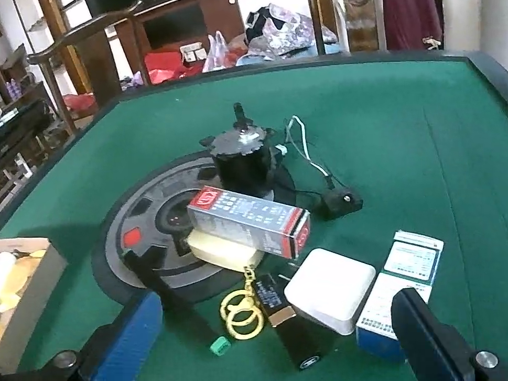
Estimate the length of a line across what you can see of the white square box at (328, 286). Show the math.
True size ≈ 4.8 cm
Endpoints: (314, 321), (342, 255)
Size in the image = √((342 - 314)² + (321 - 255)²) = 72 px
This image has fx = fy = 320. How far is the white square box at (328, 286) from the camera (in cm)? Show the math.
Depth = focal length × true size / size in the image = 320 × 4.8 / 72 = 21.3 cm
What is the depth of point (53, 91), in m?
0.784
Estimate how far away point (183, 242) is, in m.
0.295
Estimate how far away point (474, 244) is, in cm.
22.1
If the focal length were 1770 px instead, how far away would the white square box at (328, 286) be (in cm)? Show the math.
Depth = focal length × true size / size in the image = 1770 × 4.8 / 72 = 118.0 cm
